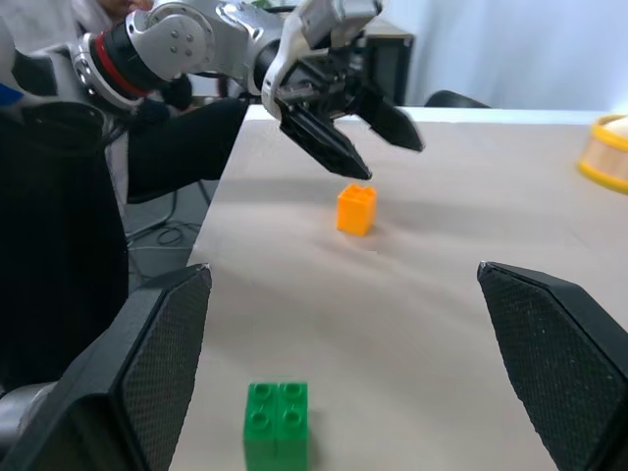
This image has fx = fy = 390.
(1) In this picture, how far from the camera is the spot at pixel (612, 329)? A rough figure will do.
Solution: About 6 cm from the camera.
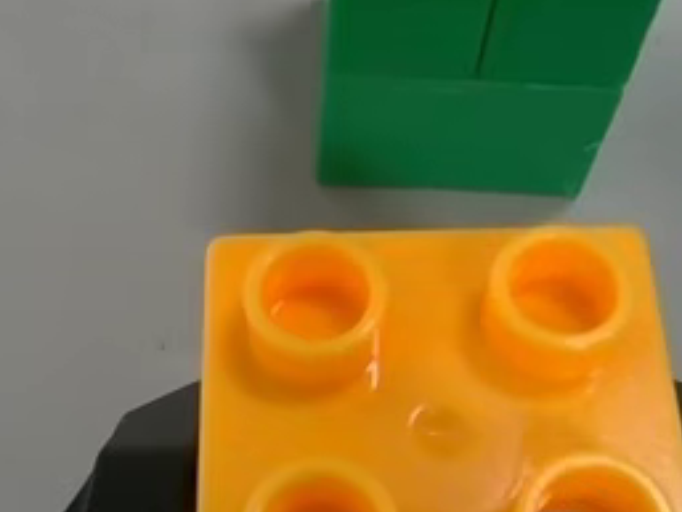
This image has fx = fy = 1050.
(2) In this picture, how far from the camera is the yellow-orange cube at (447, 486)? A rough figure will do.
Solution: About 7 cm from the camera.
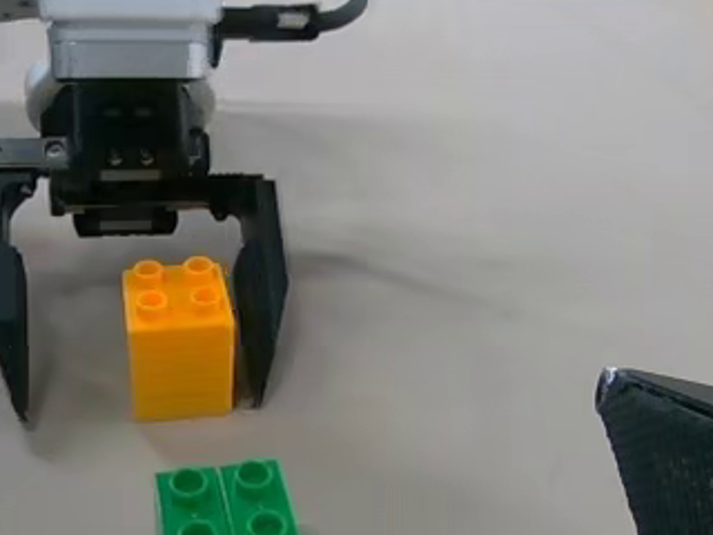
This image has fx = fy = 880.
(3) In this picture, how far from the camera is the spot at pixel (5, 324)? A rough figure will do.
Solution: About 25 cm from the camera.
